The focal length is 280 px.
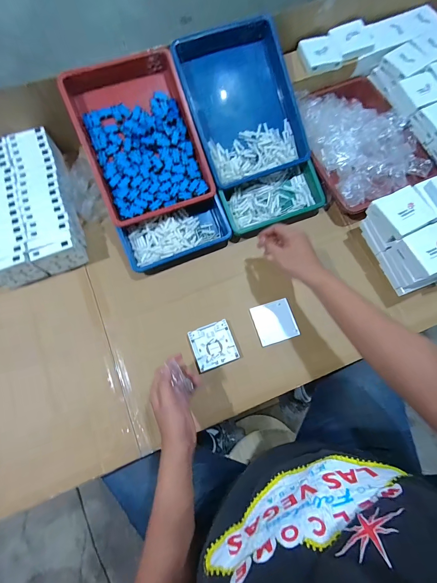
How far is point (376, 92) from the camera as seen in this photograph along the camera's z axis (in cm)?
71.4

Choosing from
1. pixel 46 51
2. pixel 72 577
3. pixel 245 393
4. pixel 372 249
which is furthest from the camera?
pixel 46 51

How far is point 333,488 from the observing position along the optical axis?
311 millimetres

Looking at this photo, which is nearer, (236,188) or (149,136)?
(149,136)

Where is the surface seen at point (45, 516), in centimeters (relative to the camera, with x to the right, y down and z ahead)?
(-68.0, 88.1, 110.6)

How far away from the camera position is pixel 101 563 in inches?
42.33

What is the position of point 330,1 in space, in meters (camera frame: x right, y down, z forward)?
(0.257, -0.667, 0.649)

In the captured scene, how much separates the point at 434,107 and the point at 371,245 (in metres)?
0.333

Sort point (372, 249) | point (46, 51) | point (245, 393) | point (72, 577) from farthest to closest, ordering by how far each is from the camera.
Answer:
point (46, 51), point (72, 577), point (372, 249), point (245, 393)

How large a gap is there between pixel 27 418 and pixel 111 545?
0.924 metres

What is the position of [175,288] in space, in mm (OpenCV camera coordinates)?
(-97, -8, 628)

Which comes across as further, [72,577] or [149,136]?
[72,577]

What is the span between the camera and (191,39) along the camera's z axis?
1.907 feet

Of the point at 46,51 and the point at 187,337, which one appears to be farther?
the point at 46,51

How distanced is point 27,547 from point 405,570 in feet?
4.766

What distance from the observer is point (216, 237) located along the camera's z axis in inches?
25.77

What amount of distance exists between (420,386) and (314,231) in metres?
0.410

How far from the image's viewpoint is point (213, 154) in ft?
2.096

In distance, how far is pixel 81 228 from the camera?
2.187ft

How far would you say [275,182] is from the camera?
0.678 metres

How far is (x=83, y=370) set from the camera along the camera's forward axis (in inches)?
23.20

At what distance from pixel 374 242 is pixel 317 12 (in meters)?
0.564

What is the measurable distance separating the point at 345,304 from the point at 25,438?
2.138 feet
